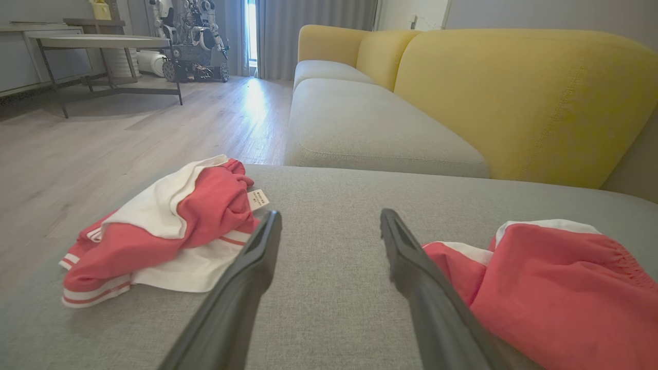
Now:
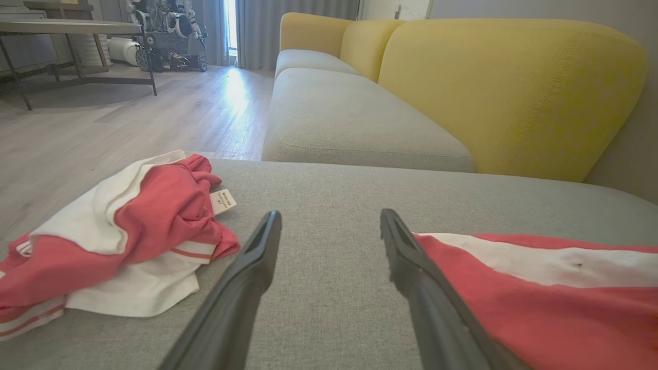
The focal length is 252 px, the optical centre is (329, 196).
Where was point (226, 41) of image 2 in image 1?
[246, 53]
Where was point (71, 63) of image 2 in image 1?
[104, 75]
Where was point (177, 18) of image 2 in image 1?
[201, 32]
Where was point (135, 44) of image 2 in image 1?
[162, 56]
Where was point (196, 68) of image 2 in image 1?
[218, 79]
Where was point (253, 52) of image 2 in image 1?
[272, 63]
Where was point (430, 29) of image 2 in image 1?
[446, 40]
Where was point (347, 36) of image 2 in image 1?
[363, 46]
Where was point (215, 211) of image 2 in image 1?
[251, 208]
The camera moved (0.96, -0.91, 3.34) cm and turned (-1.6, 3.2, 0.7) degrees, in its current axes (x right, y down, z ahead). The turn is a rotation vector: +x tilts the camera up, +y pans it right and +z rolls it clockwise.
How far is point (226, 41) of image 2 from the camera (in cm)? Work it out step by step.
Same point in image 1: (246, 53)
Lens distortion: small
Without the rotation = (246, 53) rotated by (1.6, -3.2, -0.7) degrees = (227, 42)
Parallax in x = 227 - 226 = 1 px, too small to triangulate
Depth by eye ≈ 316.8 cm
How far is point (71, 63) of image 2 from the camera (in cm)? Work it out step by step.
Same point in image 1: (104, 75)
Lens distortion: too large to triangulate
Depth by eye ≈ 204.7 cm
